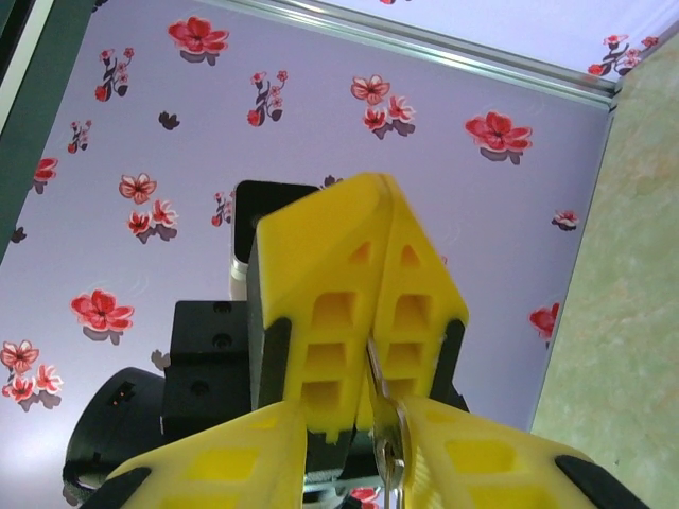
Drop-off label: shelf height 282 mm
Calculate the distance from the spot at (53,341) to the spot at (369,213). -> Around 830 mm
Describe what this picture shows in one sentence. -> Yellow gripper fingers with black parts meet around a shiny metal object, in front of a pale purple surface with a floral print and beside a pale green marbled surface.
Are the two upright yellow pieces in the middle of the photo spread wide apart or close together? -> Close together
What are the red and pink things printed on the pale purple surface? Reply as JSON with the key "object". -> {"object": "flowers"}
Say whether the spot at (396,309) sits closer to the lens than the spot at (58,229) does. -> Yes
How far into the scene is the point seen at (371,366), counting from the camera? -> Around 96 mm
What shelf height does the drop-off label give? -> 282 mm
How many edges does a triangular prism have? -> A triangular prism has nine edges.
